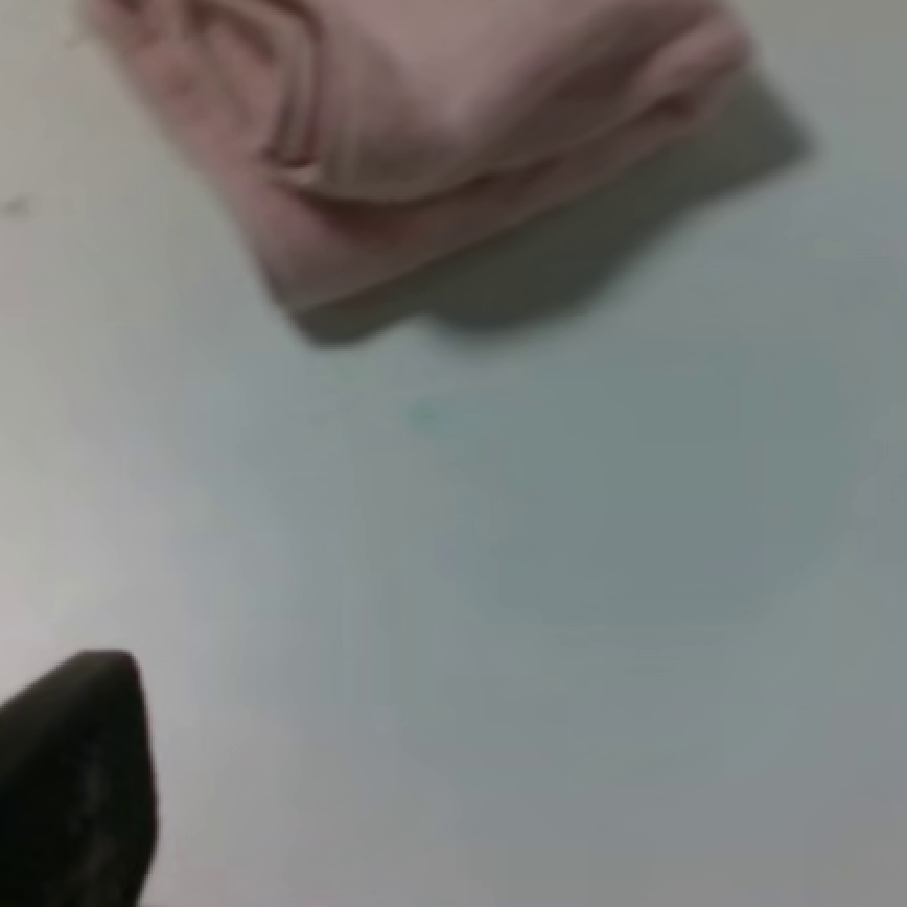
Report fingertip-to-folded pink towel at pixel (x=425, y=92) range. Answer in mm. 305
